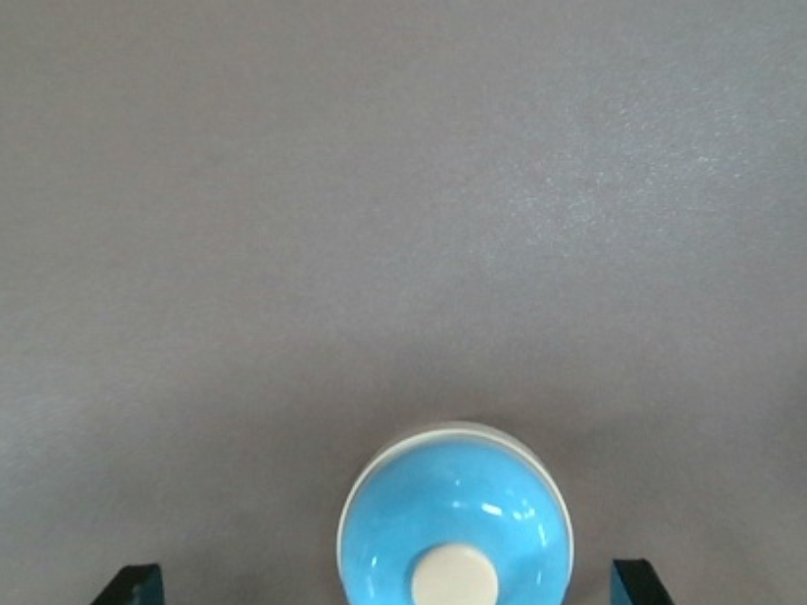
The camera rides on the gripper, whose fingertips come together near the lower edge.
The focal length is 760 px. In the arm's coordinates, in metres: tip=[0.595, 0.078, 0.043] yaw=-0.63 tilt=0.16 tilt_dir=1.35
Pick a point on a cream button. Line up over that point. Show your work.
Cream button: pixel (453, 582)
Going straight down, the gripper lands at: (395, 554)
Gap right in the image ≈ 0.014 m
Gap up in the image ≈ -0.005 m
Image right, in the arm's axes = (cos(yaw), sin(yaw)) = (cos(-0.63), sin(-0.63)) = (0.808, -0.589)
Image up, in the arm's axes = (-sin(yaw), cos(yaw)) = (0.589, 0.808)
Move = gap right × image right + gap up × image up = 0.014 × (0.808, -0.589) + (-0.005) × (0.589, 0.808) = (0.008, -0.012) m
Target = tip + move = (0.595, 0.078) + (0.008, -0.012) = (0.603, 0.066) m
Distance to move = √(0.008² + (-0.012)²) = 0.014 m
Lined up already (within 0.02 m)? 0.014 < 0.02, so yes
